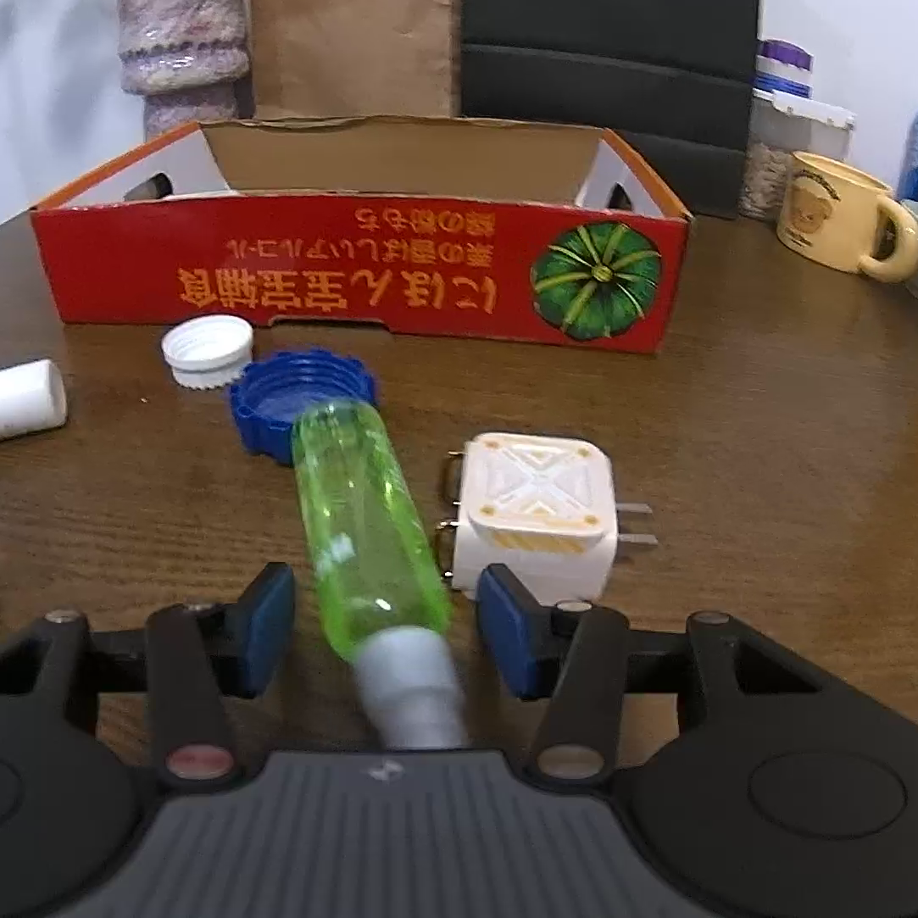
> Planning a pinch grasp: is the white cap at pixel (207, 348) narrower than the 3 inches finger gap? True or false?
True
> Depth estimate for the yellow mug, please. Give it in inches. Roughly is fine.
15 inches from the camera.
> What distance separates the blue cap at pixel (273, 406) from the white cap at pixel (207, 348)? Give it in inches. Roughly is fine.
Estimated: 2 inches.
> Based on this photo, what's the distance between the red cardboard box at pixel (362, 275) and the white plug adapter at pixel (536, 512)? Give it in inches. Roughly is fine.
Best guess: 6 inches.
